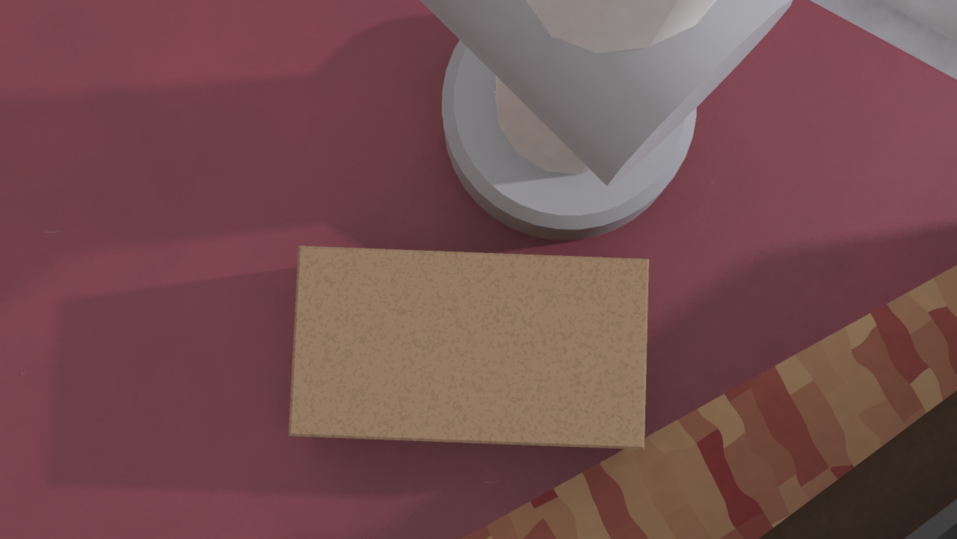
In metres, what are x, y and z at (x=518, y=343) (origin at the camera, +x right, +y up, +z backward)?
(0.012, -0.023, -0.430)

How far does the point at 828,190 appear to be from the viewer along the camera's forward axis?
48.7cm

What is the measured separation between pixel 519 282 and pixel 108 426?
156mm

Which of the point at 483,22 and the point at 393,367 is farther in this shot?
the point at 393,367

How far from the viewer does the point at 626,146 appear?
323 mm

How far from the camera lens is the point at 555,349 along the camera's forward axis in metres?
0.430

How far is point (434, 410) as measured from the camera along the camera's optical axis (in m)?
0.428

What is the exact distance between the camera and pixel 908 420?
478mm

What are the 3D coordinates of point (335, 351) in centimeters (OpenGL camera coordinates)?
(-4.4, -2.5, -42.9)

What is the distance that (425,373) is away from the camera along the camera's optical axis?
42.9cm

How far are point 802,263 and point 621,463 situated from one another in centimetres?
9.4

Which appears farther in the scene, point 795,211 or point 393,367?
point 795,211

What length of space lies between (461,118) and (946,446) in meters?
0.182

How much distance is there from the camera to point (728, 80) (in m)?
0.491

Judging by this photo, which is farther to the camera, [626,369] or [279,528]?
[279,528]

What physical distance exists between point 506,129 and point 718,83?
0.309ft

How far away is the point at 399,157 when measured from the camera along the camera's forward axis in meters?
0.488
